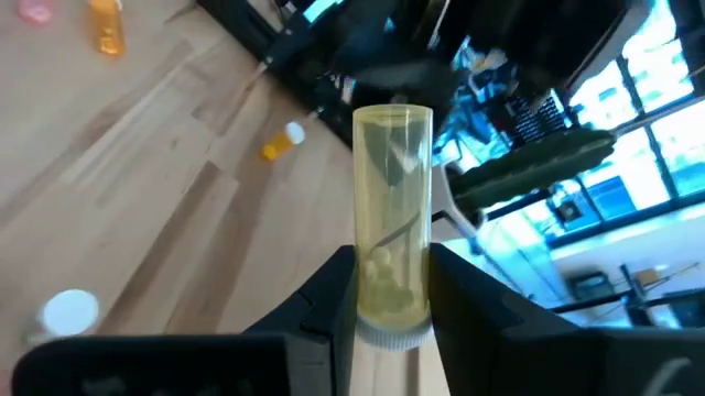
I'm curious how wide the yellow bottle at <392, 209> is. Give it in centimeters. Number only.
2.3
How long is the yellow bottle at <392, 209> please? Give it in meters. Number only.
0.070
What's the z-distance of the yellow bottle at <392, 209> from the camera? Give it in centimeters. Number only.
10.2
